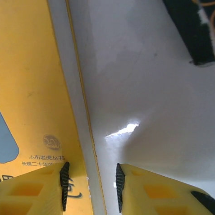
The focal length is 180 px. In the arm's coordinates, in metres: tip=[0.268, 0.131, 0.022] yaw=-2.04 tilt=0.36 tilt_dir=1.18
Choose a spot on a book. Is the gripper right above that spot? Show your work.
Book: at (5, 90)
Where the gripper would land: (92, 171)
Offset right in the picture ≈ -0.040 m
Offset up in the picture ≈ 0.043 m
Picture right, in the arm's axes = (cos(yaw), sin(yaw)) = (cos(-2.04), sin(-2.04)) = (-0.452, -0.892)
Picture up, in the arm's axes = (-sin(yaw), cos(yaw)) = (0.892, -0.452)
Move = offset right × picture right + offset up × picture up = -0.040 × (-0.452, -0.892) + 0.043 × (0.892, -0.452) = (0.056, 0.016) m
Goal = tip + move = (0.268, 0.131) + (0.056, 0.016) = (0.324, 0.147) m
Distance to move = √(0.056² + 0.016²) = 0.058 m
Lined up (within 0.02 m)? 0.058 ≥ 0.02, so no
